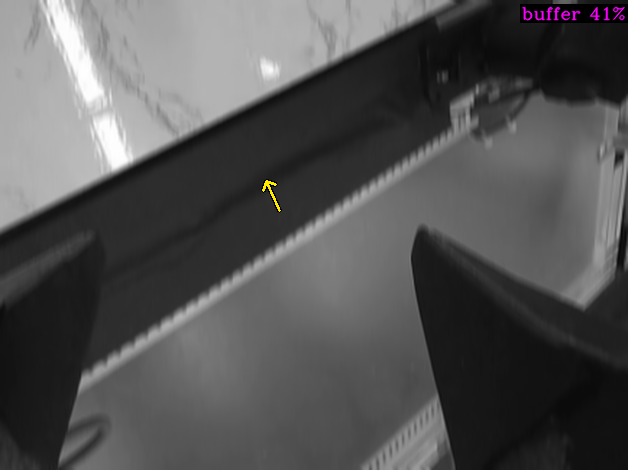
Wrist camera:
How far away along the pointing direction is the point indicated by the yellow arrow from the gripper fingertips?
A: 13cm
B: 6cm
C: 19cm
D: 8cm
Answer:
C
